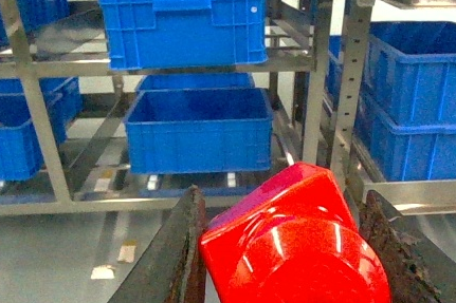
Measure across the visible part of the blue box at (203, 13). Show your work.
True size ≈ 30.7 cm
Edge pixels: (105, 18), (264, 11)
Apparent size = sqrt((264 - 105)^2 + (18 - 11)^2) = 159 px
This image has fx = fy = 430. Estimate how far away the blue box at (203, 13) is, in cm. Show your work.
Depth = focal length * true size / apparent size = 430 * 30.7 / 159 = 83.0 cm
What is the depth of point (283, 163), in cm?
137.1
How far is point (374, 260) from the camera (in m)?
0.074
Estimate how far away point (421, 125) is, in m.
1.015
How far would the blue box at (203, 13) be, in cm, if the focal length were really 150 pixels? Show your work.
Depth = focal length * true size / apparent size = 150 * 30.7 / 159 = 29.0 cm
